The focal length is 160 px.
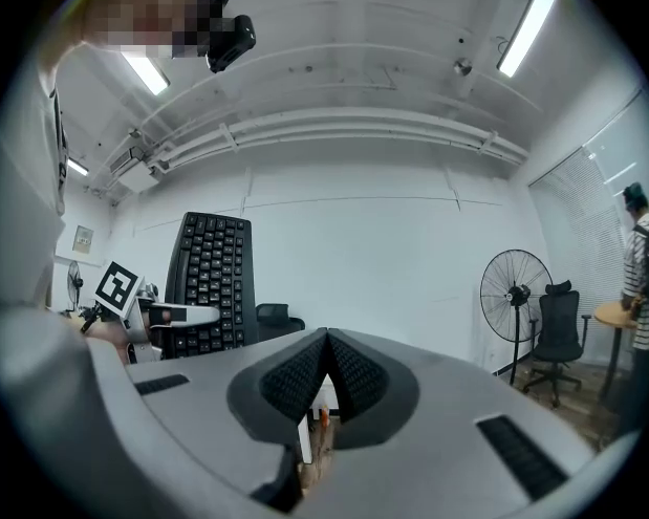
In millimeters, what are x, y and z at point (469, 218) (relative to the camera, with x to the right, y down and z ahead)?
(1553, -432, 1307)

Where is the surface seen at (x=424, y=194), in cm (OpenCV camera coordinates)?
(101.5, -66.1, 138.0)

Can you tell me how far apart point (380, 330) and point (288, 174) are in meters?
1.71

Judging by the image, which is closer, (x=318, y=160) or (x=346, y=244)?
(x=346, y=244)

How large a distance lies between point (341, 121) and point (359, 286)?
1.60 m

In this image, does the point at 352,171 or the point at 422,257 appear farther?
the point at 352,171

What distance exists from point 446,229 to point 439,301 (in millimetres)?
705

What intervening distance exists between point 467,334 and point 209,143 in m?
3.58

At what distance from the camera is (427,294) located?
48.57 inches

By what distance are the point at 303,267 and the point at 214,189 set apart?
55.29 inches

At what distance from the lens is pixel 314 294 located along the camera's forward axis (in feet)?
4.25

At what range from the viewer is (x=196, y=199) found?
59.48 inches

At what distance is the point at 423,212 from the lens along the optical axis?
1.35 meters

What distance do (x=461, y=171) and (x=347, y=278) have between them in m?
1.96

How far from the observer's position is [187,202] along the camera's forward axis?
1.51 metres

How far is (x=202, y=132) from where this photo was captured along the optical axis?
1317 mm

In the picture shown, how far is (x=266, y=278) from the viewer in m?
1.34

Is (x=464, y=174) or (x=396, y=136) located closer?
(x=396, y=136)

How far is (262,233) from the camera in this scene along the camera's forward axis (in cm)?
140.9

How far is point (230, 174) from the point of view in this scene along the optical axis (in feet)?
5.05

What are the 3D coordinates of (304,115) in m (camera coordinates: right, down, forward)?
(-0.198, -1.369, 1.187)
